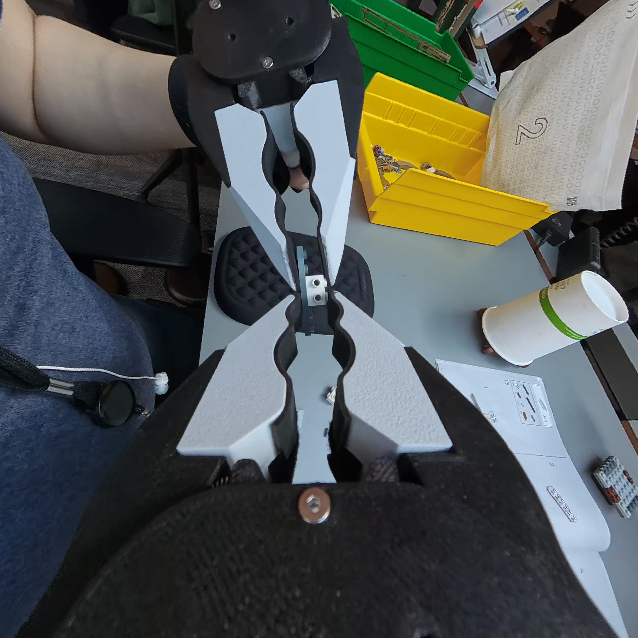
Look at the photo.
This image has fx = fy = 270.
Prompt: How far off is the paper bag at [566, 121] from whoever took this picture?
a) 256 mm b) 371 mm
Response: b

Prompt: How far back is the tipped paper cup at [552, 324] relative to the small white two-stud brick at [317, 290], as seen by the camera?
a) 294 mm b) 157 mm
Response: b

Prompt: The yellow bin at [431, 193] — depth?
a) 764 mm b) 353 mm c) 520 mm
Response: b

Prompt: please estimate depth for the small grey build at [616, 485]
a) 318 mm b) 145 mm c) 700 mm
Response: a

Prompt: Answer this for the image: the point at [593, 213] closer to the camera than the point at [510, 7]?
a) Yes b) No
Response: b

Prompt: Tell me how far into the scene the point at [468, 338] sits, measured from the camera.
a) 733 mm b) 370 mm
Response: b

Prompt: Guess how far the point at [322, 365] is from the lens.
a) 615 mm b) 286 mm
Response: b

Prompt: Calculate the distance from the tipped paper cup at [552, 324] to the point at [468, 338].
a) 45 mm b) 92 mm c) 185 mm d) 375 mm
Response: b

